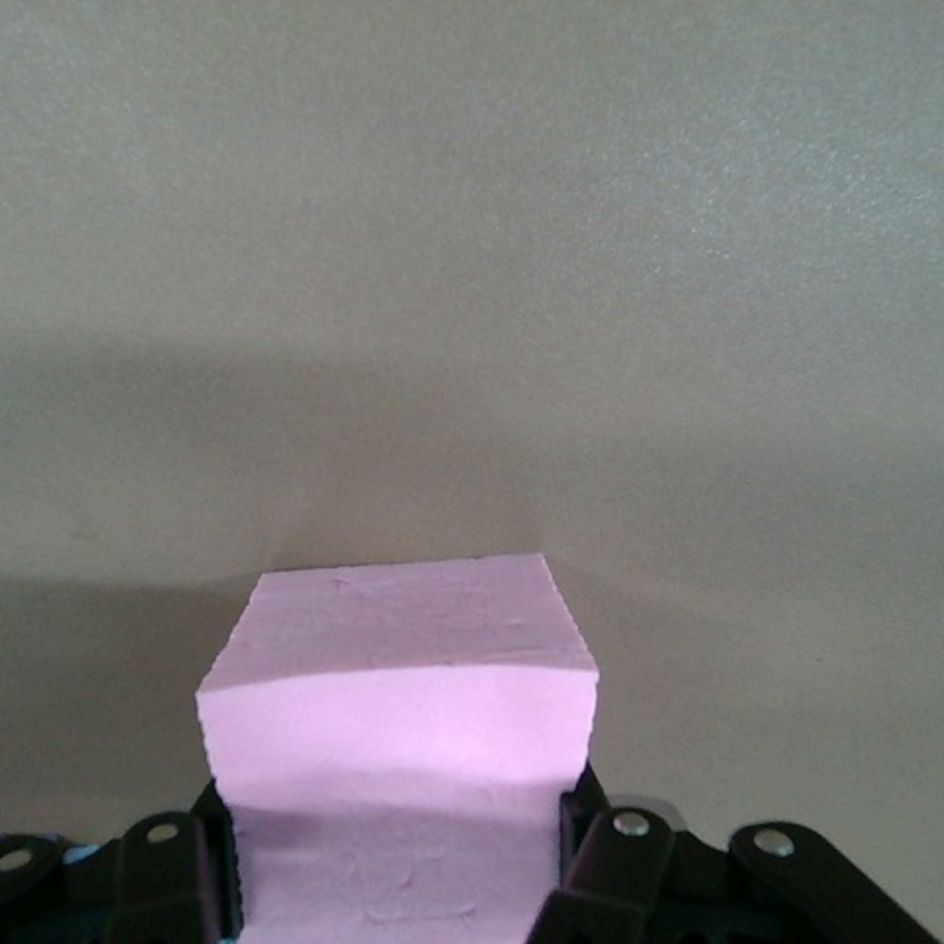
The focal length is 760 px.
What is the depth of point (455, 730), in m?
0.116
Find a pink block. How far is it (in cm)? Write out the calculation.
Position in the image: (398, 712)
Edge pixels: (212, 771), (587, 744)
Span in pixels = √((587 - 212)² + (771 - 744)²) = 376 px
Physical span ≈ 5.8 cm
Distance from the camera = focal length · physical span / span in pixels = 760 · 5.8 / 376 = 11.7 cm
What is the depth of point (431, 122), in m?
0.151
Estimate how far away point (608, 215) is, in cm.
15.7
